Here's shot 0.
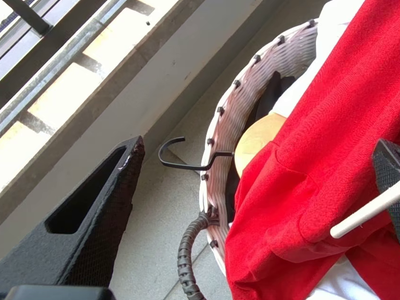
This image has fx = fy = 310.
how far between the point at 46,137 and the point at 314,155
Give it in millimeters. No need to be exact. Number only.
463

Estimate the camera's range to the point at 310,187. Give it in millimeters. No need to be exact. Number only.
230

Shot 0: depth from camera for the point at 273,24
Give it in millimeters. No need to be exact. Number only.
787

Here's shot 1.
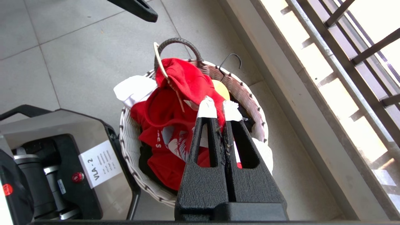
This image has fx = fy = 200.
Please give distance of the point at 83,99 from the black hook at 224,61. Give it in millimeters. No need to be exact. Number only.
637

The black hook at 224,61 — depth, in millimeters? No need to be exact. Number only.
897

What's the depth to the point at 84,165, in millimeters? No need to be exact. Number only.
561

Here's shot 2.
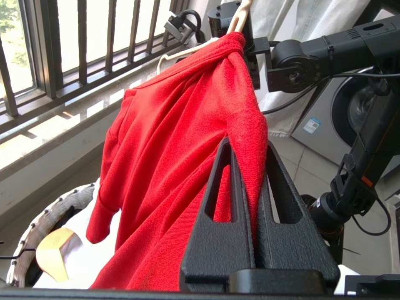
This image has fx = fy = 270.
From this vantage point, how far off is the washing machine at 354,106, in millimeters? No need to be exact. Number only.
1442

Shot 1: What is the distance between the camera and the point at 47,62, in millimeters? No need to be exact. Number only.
911

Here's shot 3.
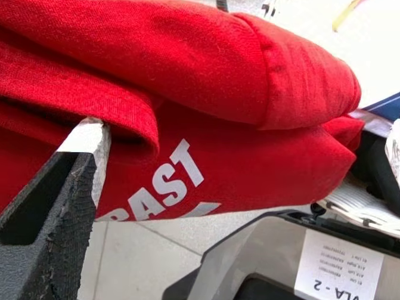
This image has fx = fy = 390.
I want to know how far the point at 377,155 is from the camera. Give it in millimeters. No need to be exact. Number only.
403

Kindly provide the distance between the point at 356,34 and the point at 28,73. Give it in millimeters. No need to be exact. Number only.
350

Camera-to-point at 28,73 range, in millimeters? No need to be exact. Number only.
122

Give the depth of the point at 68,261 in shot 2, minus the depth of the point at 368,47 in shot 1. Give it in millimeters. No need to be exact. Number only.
129

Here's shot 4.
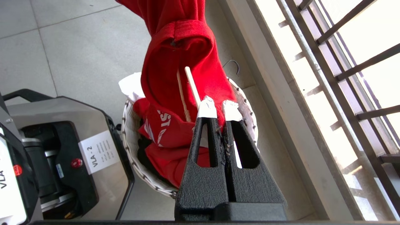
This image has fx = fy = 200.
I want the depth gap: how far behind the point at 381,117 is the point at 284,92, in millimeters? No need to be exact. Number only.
213

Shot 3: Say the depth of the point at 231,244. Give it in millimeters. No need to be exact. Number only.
591

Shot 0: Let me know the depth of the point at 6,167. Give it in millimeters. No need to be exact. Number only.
536

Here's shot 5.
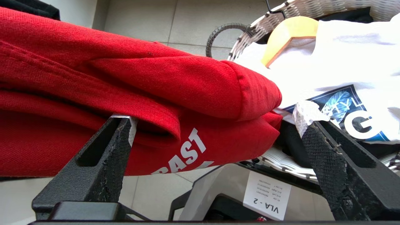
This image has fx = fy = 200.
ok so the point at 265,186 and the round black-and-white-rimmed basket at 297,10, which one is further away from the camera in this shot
point at 265,186

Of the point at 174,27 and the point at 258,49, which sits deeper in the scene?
point at 174,27

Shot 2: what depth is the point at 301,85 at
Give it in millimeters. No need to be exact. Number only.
367

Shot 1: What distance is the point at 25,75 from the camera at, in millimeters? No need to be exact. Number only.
896

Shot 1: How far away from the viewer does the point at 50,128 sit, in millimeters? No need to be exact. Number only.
587

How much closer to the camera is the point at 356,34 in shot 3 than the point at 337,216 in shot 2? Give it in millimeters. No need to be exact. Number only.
244

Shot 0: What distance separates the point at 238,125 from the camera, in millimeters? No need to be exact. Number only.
419

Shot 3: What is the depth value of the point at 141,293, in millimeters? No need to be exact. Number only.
1043

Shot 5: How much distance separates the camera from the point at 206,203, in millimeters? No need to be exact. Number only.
579

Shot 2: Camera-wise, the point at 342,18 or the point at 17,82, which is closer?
point at 342,18

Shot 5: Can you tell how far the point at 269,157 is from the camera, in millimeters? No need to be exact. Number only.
424

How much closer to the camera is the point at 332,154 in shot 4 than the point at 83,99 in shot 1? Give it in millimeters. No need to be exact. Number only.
247

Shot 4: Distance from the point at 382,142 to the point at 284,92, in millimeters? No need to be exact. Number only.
318

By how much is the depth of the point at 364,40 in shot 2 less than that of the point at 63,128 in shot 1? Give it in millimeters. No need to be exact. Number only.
257

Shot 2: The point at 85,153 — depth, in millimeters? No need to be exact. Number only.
1090

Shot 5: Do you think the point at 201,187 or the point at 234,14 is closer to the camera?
point at 201,187

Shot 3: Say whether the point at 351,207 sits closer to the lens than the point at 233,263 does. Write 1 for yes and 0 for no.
1

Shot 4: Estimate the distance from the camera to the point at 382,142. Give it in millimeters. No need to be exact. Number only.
552

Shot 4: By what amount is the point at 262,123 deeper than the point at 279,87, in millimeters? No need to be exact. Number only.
138

